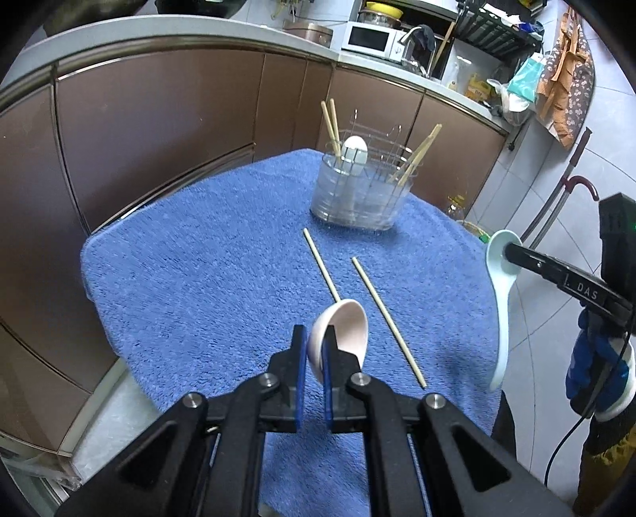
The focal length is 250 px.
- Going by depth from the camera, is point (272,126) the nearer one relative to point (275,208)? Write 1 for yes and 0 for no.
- 0
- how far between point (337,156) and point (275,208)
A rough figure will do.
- 13cm
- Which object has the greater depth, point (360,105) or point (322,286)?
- Point (360,105)
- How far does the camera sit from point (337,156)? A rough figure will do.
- 30cm
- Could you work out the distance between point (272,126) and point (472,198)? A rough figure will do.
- 101cm
